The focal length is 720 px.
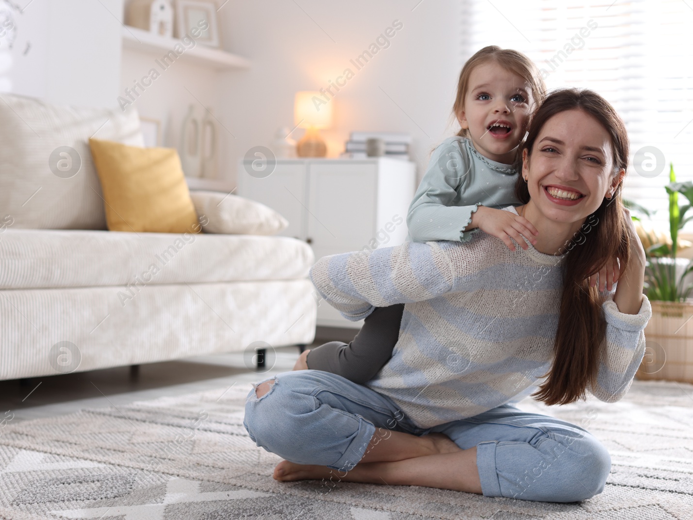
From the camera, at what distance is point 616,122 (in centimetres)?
107

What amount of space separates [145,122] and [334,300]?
2962 millimetres

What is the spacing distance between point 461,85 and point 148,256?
1165 millimetres

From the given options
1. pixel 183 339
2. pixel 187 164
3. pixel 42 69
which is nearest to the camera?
pixel 183 339

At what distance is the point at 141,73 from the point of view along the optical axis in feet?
12.7

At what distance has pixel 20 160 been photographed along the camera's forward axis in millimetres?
2317

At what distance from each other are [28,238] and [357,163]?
5.90 feet

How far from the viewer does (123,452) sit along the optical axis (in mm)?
1442

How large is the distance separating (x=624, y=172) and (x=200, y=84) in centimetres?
350

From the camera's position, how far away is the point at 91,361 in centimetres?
196

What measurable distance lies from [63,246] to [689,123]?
2.70 meters

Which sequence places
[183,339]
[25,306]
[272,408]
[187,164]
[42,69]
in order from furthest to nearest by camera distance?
[187,164] → [42,69] → [183,339] → [25,306] → [272,408]

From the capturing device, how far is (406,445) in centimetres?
126

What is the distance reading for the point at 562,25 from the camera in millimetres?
3434

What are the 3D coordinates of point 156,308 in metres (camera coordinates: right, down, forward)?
(-0.56, 0.14, 2.15)

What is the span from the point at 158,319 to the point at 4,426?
591mm

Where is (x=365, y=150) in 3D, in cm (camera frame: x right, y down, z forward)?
(10, -56, 366)

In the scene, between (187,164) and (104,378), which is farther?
(187,164)

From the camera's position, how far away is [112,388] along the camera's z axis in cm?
220

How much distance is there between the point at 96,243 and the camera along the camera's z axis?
1.99 metres

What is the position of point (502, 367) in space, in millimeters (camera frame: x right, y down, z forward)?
(259, 178, 1190)

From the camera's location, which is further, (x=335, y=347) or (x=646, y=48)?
(x=646, y=48)

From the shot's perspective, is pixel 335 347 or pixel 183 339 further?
pixel 183 339
